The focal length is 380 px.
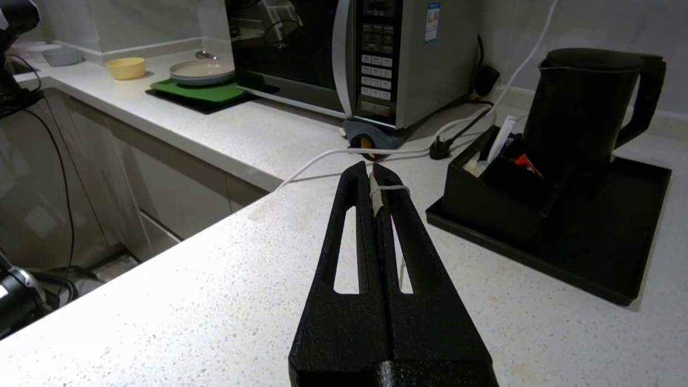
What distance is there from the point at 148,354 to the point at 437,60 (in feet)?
2.203

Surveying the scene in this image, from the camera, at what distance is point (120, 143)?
110.7 cm

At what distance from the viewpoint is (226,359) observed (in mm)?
341

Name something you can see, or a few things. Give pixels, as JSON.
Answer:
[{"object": "thin white string", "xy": [400, 187]}]

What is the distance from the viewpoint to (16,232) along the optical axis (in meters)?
1.302

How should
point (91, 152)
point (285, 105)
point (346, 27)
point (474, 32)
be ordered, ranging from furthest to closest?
point (91, 152) > point (285, 105) > point (474, 32) > point (346, 27)

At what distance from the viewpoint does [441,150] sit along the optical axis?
67.2 cm

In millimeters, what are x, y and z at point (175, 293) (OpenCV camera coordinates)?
(-184, 110, 409)

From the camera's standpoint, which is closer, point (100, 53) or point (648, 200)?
point (648, 200)

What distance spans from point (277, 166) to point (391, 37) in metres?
0.292

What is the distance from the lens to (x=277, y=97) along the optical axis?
0.871 meters

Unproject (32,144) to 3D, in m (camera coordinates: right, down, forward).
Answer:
(-1.053, -0.167, 1.252)

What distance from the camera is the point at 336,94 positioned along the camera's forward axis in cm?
75.4

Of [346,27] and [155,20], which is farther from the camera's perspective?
[155,20]

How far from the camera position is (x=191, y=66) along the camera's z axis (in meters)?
1.110

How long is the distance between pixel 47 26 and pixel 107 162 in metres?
0.684

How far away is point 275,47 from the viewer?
0.811 metres

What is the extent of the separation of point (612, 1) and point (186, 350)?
35.36 inches
